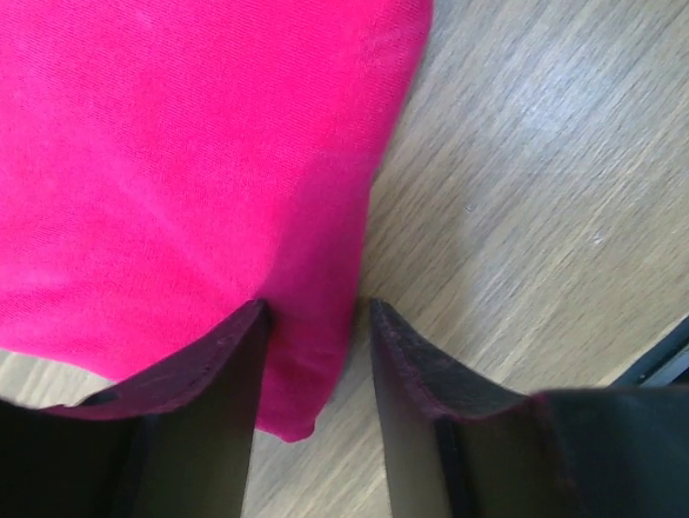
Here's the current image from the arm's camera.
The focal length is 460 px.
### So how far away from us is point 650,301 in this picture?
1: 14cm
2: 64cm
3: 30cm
1

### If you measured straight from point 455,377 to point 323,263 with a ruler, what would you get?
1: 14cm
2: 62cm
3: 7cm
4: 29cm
3

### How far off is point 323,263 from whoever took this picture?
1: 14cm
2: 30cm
1

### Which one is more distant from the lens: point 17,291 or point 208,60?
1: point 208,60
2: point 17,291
2

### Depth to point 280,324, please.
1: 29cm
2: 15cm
2

